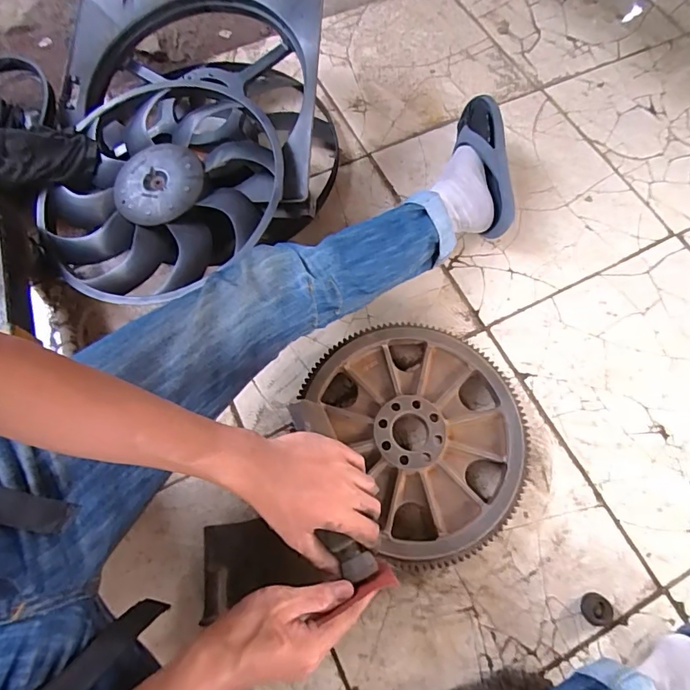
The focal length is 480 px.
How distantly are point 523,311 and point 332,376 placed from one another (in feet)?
1.110

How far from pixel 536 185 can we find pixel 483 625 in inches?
27.74

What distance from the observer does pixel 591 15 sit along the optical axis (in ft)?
3.298

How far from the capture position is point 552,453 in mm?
696

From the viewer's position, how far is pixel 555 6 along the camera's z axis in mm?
1010

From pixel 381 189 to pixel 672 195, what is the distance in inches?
21.27

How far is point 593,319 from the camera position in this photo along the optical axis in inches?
30.17

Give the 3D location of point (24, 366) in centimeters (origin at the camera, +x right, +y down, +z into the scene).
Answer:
(-22.8, 1.3, 34.4)

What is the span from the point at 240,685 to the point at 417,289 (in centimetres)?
56.0

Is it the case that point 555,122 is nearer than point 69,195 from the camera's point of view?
No

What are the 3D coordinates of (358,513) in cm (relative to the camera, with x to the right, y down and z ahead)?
(1.3, 14.1, 42.6)

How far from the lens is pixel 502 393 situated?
0.672 m

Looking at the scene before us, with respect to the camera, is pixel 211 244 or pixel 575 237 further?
pixel 575 237

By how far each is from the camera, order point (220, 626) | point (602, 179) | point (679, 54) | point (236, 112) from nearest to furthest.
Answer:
1. point (220, 626)
2. point (236, 112)
3. point (602, 179)
4. point (679, 54)

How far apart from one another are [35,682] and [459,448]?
490 millimetres

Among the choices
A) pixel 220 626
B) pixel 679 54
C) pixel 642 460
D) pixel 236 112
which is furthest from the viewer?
pixel 679 54

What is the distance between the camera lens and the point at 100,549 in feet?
1.455

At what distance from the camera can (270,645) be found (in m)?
0.390

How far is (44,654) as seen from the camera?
382 mm

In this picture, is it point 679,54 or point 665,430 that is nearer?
point 665,430

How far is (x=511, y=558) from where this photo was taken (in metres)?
0.653

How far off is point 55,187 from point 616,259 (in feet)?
3.055

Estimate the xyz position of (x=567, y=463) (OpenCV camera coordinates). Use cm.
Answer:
(31.8, 16.3, 69.3)
